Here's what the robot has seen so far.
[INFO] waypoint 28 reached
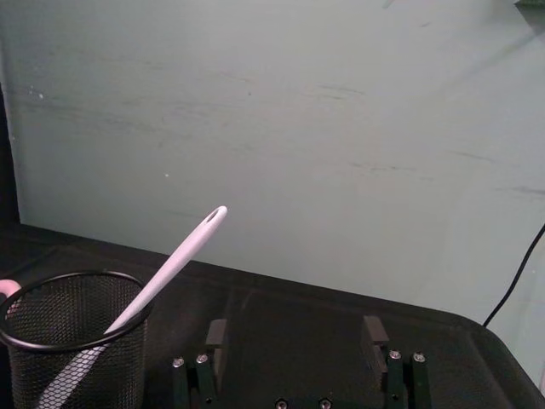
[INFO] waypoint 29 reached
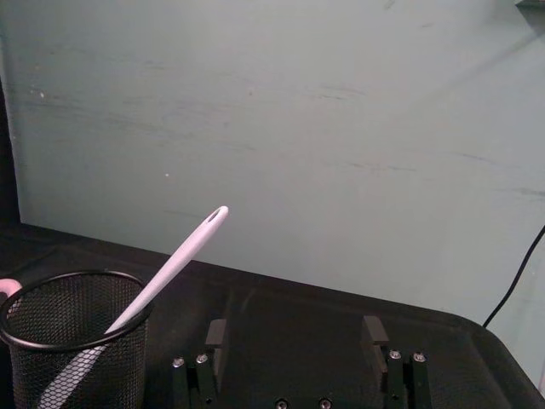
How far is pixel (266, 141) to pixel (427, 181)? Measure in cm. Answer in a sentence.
I'd say 36.7 cm.

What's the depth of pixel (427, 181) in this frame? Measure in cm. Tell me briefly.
About 73.5 cm from the camera.

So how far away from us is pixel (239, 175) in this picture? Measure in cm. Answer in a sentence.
The depth is 78.9 cm.

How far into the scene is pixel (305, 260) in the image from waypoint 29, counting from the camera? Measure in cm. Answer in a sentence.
The camera is 83.1 cm from pixel (305, 260) in the image from waypoint 29.

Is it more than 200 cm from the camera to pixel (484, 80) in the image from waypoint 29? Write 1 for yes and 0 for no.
0

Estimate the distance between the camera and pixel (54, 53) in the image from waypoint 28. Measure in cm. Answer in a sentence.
The camera is 77.2 cm from pixel (54, 53) in the image from waypoint 28.

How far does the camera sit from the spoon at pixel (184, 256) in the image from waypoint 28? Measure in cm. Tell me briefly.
21.2 cm.

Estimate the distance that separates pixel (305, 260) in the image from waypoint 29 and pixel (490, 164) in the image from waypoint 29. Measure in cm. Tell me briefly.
approx 45.8 cm

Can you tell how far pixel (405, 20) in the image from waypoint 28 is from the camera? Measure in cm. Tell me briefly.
Estimated at 65.0 cm.

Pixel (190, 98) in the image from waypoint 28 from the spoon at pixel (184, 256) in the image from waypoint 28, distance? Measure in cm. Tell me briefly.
About 62.0 cm.

